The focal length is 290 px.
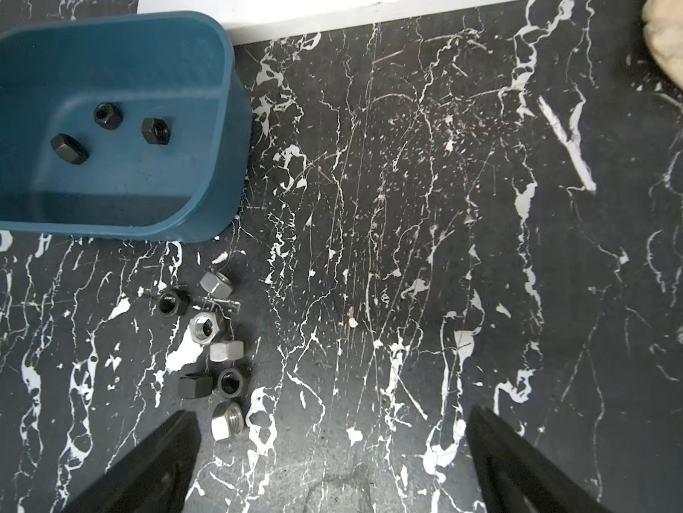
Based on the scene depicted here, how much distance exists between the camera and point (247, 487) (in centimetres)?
20.6

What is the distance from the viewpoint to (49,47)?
0.271 metres

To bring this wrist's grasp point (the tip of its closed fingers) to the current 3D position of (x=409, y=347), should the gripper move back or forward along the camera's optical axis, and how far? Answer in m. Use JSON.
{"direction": "forward", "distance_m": 0.115}

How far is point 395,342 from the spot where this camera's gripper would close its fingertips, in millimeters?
124

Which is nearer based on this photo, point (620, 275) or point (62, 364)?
point (620, 275)

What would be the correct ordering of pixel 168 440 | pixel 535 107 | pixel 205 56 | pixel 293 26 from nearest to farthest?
pixel 168 440 < pixel 535 107 < pixel 205 56 < pixel 293 26

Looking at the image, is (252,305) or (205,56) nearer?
(252,305)

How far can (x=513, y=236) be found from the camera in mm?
215

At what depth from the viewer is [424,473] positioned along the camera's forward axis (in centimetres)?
19.3

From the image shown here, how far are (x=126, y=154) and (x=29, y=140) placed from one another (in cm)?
10.9

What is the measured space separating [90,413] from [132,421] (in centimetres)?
4.1

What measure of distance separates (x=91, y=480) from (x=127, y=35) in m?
0.354

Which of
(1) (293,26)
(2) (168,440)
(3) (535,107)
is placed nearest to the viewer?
(2) (168,440)

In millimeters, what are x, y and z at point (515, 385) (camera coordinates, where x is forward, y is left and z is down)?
(195, -117, 82)

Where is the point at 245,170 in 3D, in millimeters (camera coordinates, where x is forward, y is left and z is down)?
(244, 83, -68)

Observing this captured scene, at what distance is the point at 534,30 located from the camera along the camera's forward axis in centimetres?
24.5

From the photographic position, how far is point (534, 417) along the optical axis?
0.624ft

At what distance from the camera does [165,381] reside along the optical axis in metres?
0.230

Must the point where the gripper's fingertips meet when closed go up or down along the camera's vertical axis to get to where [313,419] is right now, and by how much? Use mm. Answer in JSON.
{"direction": "down", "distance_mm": 60}

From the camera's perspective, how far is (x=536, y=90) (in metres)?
0.234

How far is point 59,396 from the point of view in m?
0.241

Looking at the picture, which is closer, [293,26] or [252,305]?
[252,305]

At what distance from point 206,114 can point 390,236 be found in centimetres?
20.7

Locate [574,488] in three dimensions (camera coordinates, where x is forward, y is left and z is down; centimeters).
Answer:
(6.5, -5.2, 4.9)

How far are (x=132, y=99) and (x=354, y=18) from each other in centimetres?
23.6

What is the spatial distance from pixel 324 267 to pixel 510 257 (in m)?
0.139

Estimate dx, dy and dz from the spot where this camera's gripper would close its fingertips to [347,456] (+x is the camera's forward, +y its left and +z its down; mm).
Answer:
(107, -6, 80)
